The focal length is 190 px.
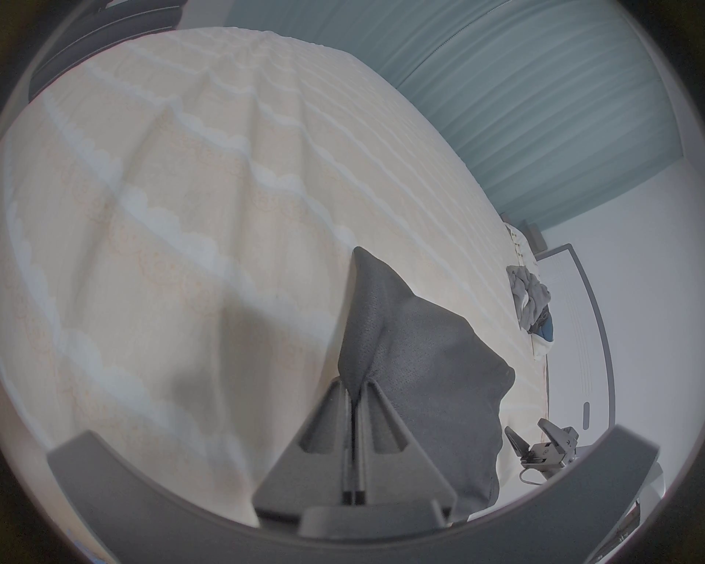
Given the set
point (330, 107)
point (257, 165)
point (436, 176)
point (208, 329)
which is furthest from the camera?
point (436, 176)

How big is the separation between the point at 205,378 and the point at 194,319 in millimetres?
27

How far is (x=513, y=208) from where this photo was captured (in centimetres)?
127.3

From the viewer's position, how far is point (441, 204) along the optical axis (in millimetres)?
317

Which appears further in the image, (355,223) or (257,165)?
(355,223)

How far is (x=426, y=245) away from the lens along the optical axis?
223mm

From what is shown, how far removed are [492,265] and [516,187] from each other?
135.4 cm

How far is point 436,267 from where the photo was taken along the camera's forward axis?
0.723 feet

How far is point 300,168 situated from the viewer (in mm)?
139

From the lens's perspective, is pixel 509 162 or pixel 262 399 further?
pixel 509 162

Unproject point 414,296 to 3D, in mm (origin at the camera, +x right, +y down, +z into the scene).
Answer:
(56, 13, 168)

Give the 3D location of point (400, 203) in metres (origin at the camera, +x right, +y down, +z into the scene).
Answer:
(0.060, -0.097, 0.220)

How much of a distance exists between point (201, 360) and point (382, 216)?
185 millimetres

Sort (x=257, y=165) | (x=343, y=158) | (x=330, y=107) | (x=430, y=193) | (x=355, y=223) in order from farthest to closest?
1. (x=430, y=193)
2. (x=330, y=107)
3. (x=343, y=158)
4. (x=355, y=223)
5. (x=257, y=165)

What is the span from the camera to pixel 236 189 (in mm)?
100

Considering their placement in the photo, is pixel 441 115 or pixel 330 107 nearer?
pixel 330 107

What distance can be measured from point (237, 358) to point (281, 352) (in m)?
0.022

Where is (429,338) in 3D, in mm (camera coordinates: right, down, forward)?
(70, 50, 161)

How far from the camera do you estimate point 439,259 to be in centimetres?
23.4

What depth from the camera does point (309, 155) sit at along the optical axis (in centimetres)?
15.0

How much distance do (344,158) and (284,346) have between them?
7.53 inches

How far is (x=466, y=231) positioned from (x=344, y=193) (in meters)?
0.317

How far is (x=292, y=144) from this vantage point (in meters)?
0.142
